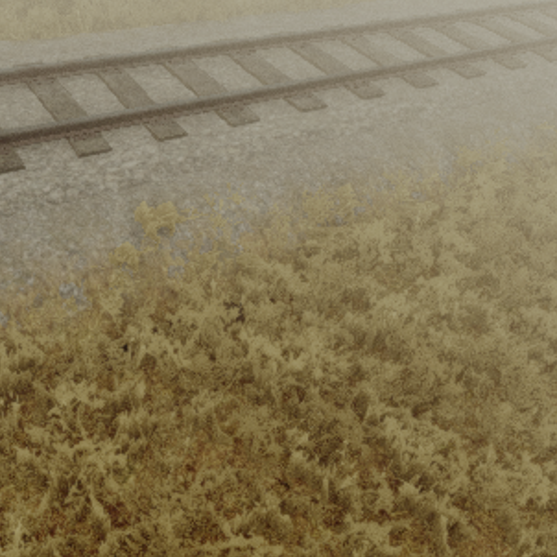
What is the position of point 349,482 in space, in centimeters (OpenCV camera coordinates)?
(54, 164, 494)

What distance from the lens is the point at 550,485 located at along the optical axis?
5583 mm

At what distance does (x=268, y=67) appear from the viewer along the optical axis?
9.50m

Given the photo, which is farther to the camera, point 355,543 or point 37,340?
point 37,340

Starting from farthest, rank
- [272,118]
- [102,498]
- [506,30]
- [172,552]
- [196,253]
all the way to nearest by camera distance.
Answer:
[506,30] → [272,118] → [196,253] → [102,498] → [172,552]

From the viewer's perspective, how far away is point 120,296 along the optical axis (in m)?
6.05

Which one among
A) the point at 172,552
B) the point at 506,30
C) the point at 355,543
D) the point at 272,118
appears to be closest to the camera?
the point at 172,552

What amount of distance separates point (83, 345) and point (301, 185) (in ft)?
12.2

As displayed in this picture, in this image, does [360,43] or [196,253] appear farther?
[360,43]

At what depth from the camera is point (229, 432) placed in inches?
214

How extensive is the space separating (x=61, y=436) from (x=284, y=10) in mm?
11342

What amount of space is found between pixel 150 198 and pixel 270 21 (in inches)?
258

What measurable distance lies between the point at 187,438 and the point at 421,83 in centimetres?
756

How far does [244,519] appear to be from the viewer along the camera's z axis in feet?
15.2

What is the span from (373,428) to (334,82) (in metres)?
5.90

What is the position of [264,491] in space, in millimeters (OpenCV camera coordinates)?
(-140, 1680, 4733)

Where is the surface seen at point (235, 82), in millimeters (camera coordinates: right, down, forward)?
(-714, -3039, 9032)

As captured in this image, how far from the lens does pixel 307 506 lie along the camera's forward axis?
16.6 feet

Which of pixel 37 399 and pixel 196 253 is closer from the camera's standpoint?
pixel 37 399

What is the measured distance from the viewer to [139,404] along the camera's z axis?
5217 mm

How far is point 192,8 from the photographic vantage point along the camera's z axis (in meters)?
11.1

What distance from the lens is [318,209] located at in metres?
7.29

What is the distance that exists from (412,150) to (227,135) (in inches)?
108
